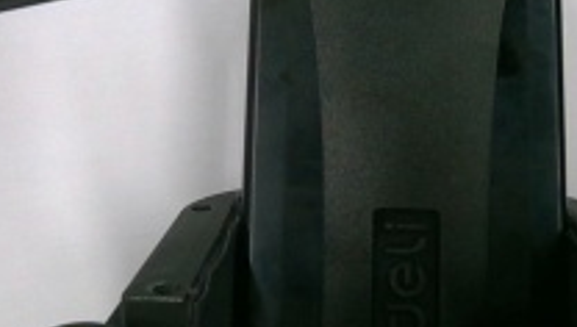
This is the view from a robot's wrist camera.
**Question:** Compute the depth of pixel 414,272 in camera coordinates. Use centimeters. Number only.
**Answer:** 7.7

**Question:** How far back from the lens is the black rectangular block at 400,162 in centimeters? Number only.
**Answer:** 7.9

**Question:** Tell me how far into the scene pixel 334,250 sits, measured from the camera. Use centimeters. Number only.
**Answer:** 7.8

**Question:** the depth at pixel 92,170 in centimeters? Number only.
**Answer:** 11.4

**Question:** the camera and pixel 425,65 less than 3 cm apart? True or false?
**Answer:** False.

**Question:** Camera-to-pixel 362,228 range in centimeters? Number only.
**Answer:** 7.8

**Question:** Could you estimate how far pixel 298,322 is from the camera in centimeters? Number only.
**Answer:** 7.7

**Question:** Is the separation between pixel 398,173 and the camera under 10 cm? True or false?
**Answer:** True.

